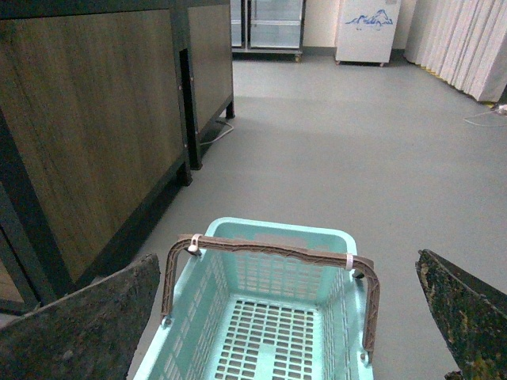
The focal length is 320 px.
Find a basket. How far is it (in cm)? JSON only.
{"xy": [257, 308], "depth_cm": 68.9}
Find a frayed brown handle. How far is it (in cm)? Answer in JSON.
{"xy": [315, 257], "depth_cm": 39.6}
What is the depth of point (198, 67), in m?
1.138
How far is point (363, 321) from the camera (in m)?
0.427
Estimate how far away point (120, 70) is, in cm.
68.7
